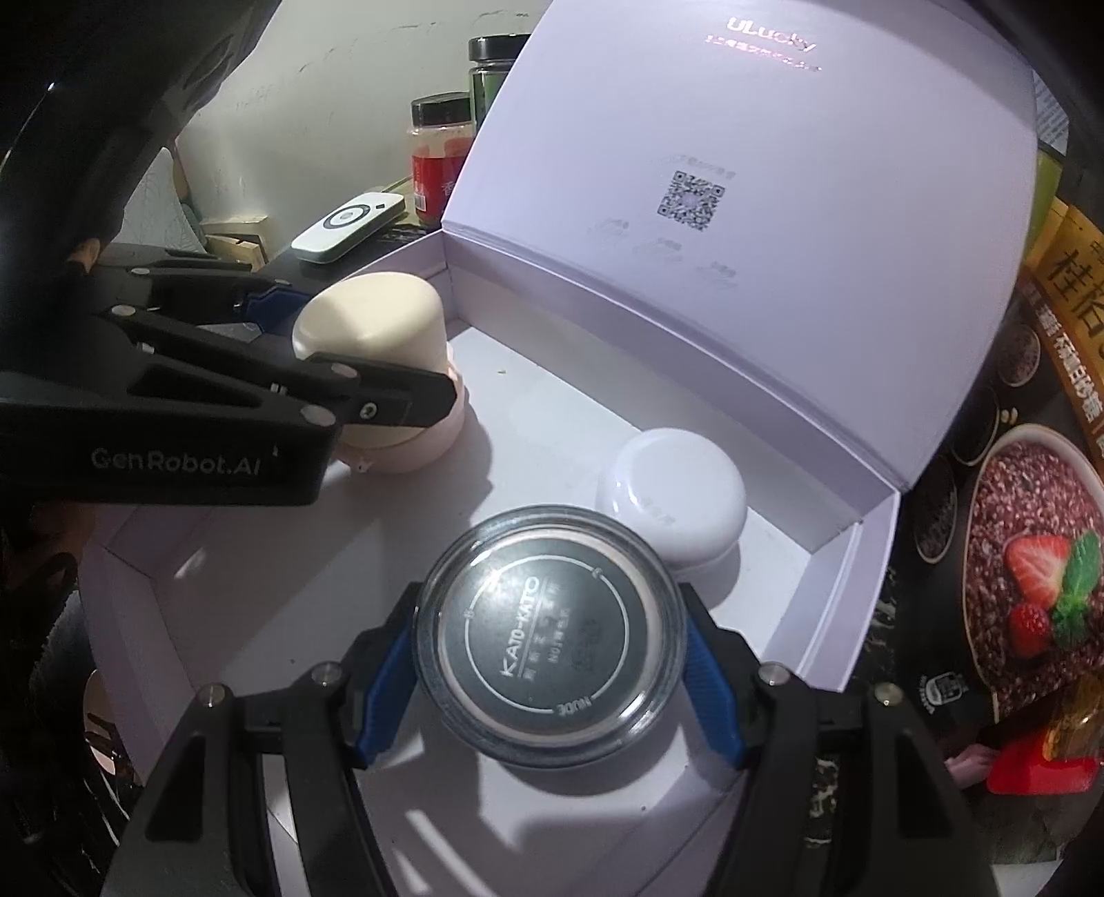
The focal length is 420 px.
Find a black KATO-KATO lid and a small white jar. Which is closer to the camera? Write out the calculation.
Black KATO-KATO lid: at (553, 635), depth ≈ 9.2 cm
Small white jar: at (673, 497), depth ≈ 12.2 cm
Compare the depths: 9.2 < 12.2
Answer: black KATO-KATO lid
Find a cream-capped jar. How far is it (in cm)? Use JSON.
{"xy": [377, 325], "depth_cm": 11.5}
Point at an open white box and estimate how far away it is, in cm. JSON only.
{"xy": [849, 601], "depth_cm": 9.6}
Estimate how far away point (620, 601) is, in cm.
9.6
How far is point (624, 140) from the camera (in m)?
0.118
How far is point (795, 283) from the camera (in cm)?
10.5
